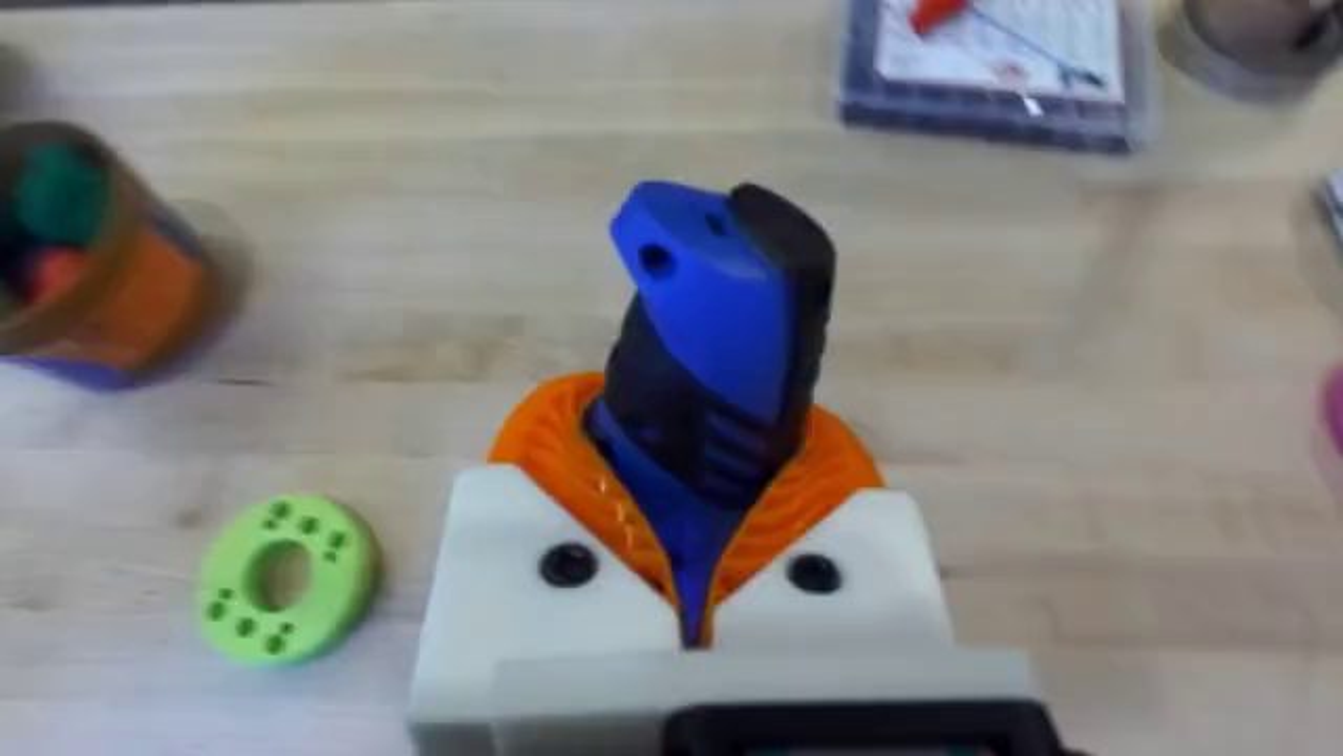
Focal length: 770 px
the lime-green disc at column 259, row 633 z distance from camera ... 393 mm
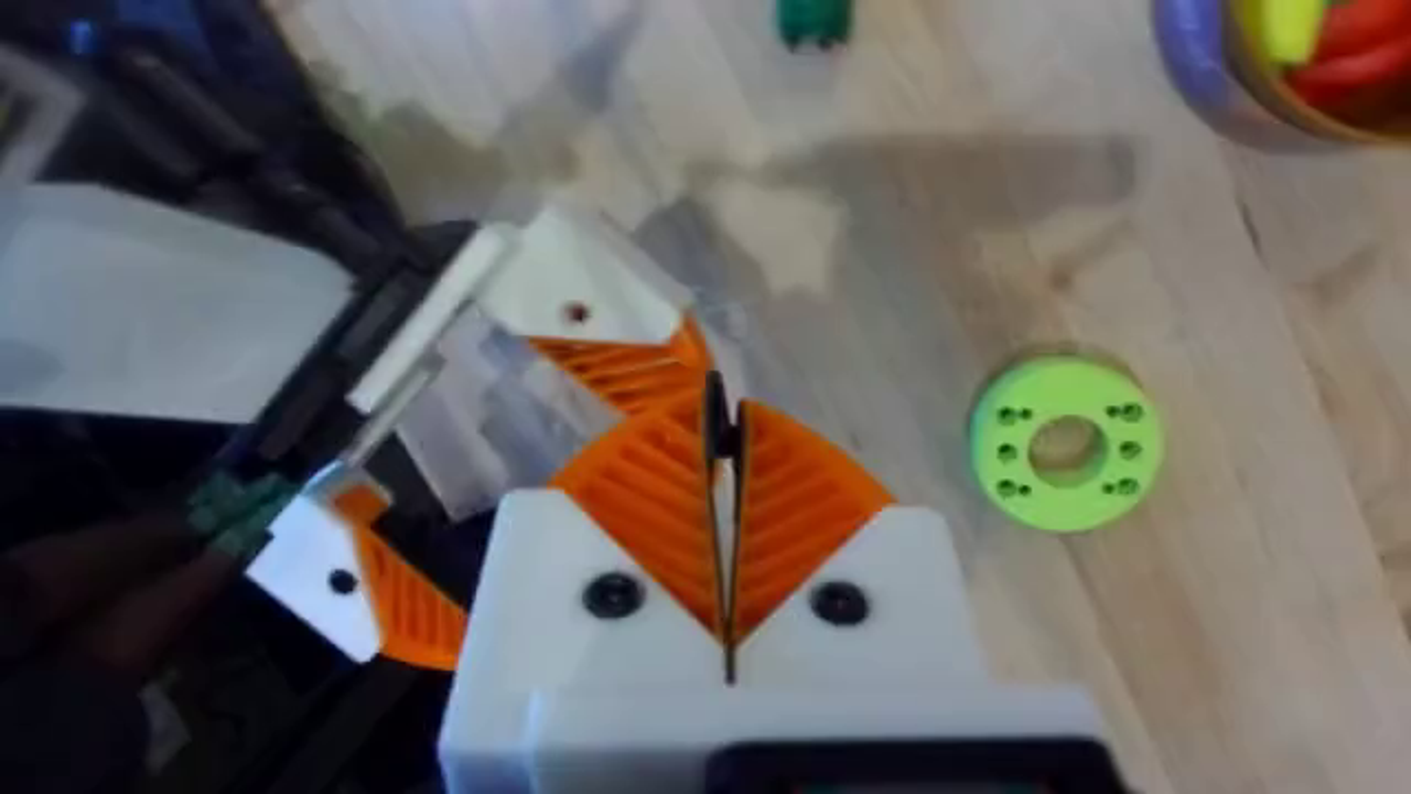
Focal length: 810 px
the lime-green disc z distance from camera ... 389 mm
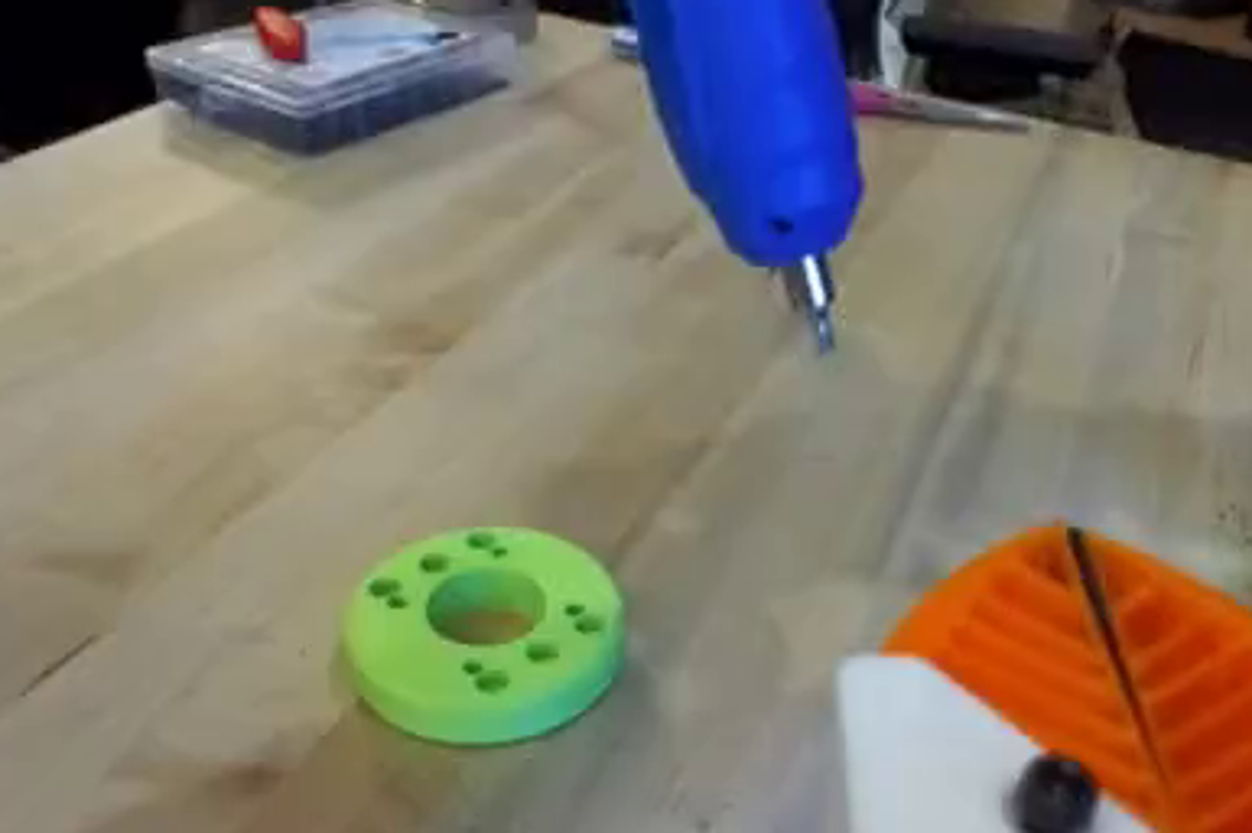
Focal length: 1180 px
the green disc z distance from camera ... 399 mm
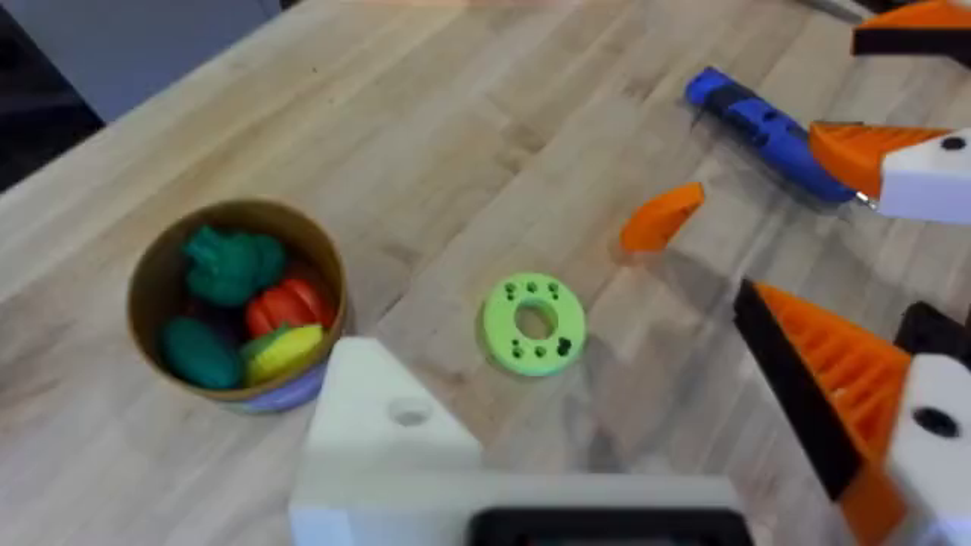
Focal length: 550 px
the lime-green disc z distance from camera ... 453 mm
